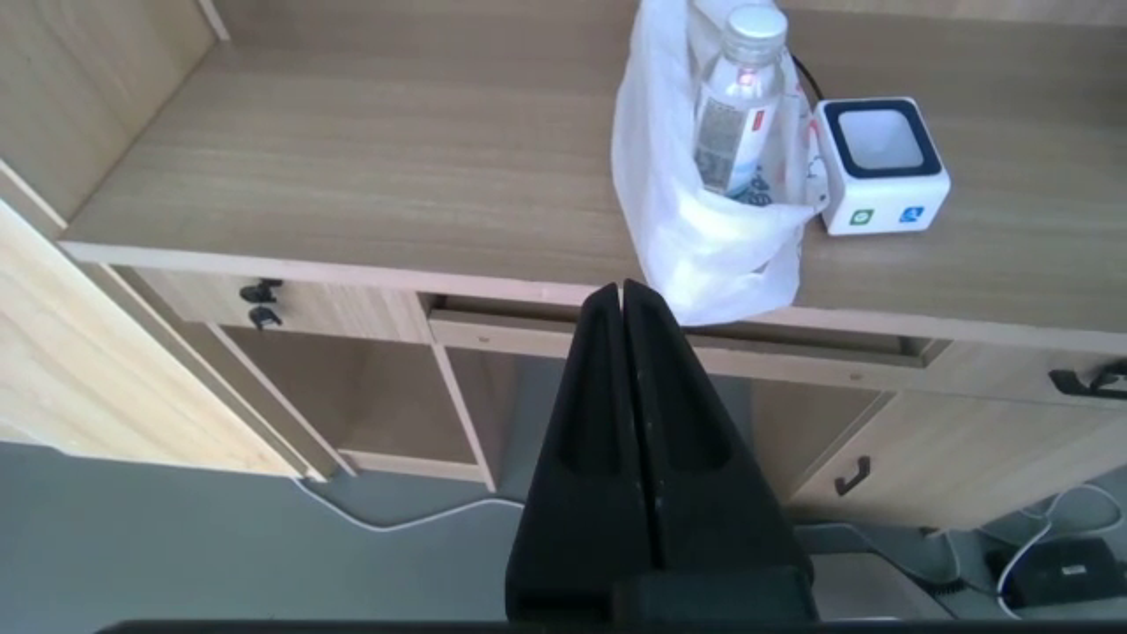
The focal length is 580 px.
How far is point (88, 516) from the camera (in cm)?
105.8
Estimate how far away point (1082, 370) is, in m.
0.495
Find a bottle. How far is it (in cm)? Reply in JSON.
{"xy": [742, 87], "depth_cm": 38.6}
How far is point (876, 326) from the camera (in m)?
0.446
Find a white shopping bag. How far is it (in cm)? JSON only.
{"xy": [717, 245], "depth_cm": 38.7}
